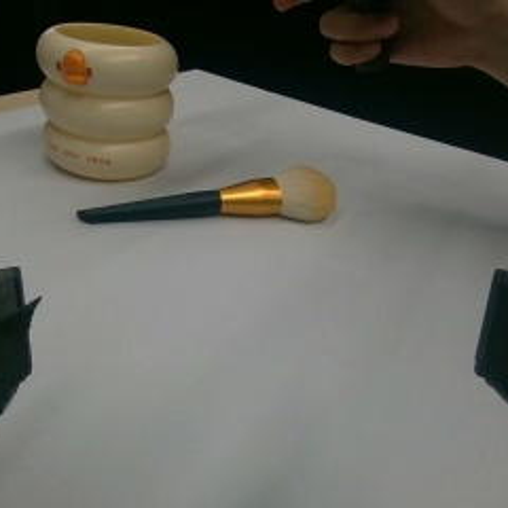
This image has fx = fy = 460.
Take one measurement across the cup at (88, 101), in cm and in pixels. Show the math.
Actual size ≈ 9.6 cm
Edge pixels: (41, 101), (172, 101)
Size in the image = 172 - 41 = 131 px
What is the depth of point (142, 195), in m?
0.35
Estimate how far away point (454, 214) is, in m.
0.40
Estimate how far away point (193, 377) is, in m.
0.21
